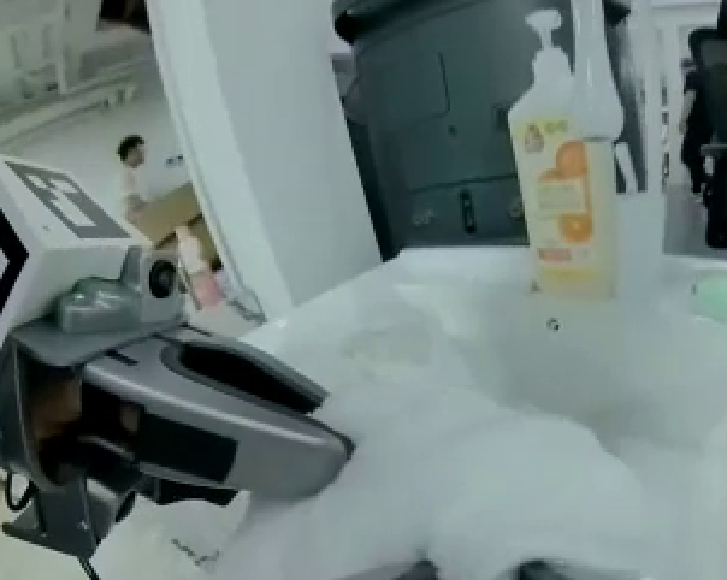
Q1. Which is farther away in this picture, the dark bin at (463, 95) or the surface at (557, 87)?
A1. the dark bin at (463, 95)

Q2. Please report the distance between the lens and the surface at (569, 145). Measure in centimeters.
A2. 32.7 centimeters

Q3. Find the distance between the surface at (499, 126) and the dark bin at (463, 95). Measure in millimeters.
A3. 91 millimeters

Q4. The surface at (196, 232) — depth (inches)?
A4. 75.0 inches

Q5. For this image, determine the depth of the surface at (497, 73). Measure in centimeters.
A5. 58.5 centimeters

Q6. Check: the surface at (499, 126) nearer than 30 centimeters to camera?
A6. no

